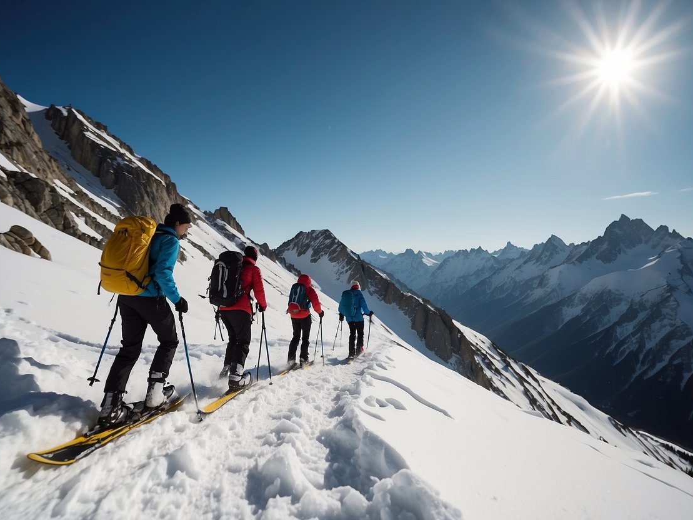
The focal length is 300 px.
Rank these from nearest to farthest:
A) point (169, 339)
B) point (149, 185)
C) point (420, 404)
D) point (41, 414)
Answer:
point (41, 414) → point (169, 339) → point (420, 404) → point (149, 185)

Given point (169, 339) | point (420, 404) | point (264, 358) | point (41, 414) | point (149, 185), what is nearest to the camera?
point (41, 414)

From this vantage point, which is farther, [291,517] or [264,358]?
[264,358]

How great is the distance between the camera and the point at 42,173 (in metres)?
33.7

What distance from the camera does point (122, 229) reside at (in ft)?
14.0

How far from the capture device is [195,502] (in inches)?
117

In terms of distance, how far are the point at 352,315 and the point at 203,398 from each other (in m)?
7.65

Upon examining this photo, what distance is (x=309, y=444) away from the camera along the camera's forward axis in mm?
4200

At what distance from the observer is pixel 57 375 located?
179 inches

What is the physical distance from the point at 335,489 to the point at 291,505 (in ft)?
1.74

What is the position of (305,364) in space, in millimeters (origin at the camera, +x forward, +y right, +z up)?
(9748, -1341, -3407)

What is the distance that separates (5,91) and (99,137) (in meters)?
44.5

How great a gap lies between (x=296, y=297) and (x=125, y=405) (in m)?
5.54

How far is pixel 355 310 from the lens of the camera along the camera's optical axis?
42.3ft

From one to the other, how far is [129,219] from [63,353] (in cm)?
355

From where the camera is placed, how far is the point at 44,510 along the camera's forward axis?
253 cm

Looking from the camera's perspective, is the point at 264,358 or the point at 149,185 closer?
the point at 264,358

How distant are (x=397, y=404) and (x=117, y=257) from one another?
552cm

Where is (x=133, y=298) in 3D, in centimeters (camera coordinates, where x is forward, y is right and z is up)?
(446, -321, -58)

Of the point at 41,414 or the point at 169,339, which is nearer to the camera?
the point at 41,414

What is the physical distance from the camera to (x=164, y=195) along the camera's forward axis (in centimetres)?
7793

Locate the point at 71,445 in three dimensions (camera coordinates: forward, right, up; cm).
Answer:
(338, -315, -213)

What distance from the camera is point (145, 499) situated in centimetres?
284
